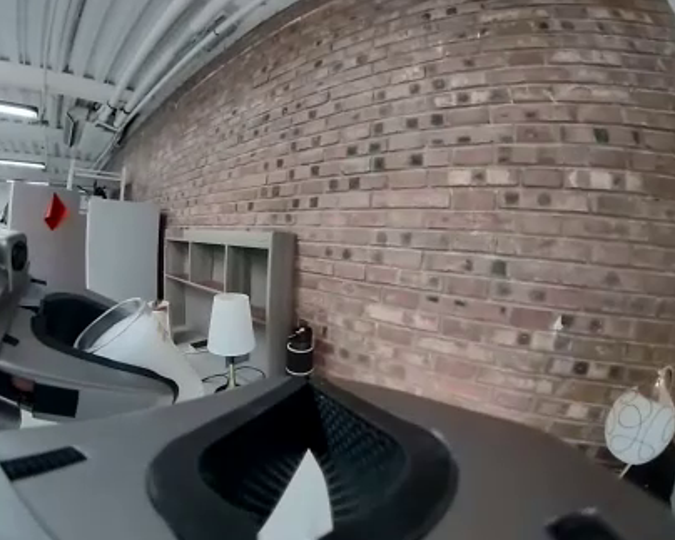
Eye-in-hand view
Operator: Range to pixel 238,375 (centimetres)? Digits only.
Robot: 94.7
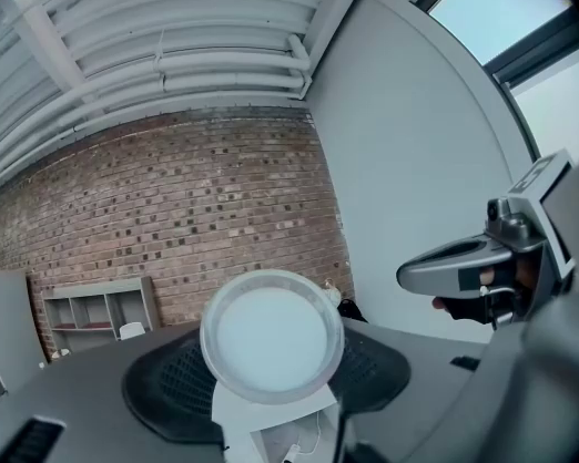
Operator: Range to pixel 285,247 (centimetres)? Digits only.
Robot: 110.3
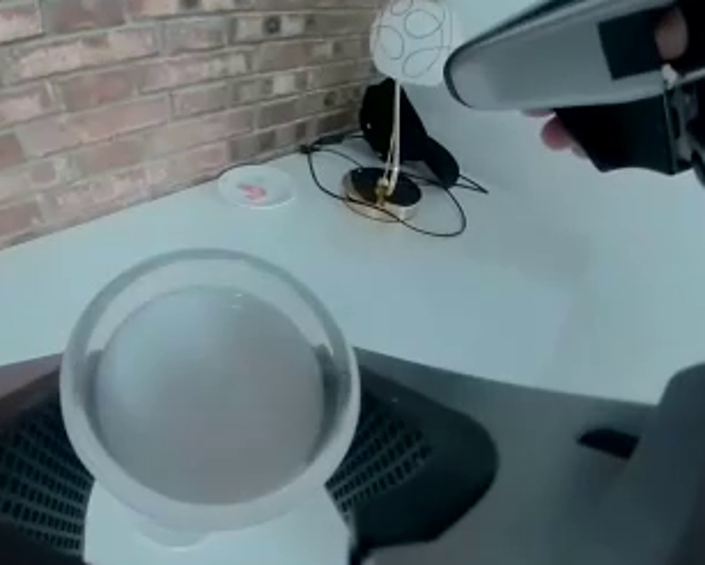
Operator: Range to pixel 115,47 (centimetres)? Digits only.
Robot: 32.3
